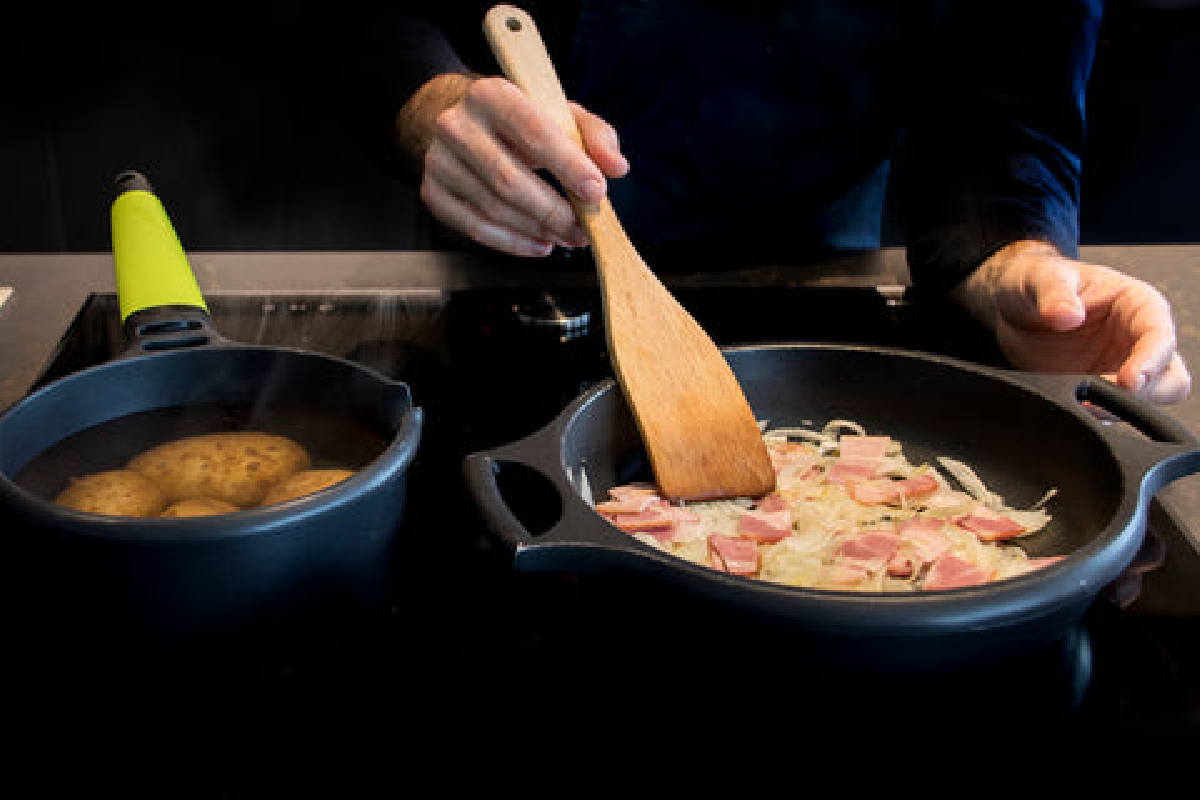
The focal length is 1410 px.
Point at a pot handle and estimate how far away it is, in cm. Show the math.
Location: (153, 273)
Edges: (123, 173), (178, 348)
Size in pixels = sqrt((178 - 123)^2 + (348 - 173)^2) = 183 px
Real size: about 10.2 cm
Depth = focal length * real size / size in pixels = 1410 * 10.2 / 183 = 78.6 cm
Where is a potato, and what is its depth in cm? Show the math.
Location: (221, 466)
Edges: (131, 468), (311, 461)
Size in pixels = sqrt((311 - 131)^2 + (468 - 461)^2) = 180 px
Real size: about 9.2 cm
Depth = focal length * real size / size in pixels = 1410 * 9.2 / 180 = 72.1 cm
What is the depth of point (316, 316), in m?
1.05
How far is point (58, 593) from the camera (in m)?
0.61
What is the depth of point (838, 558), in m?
0.74
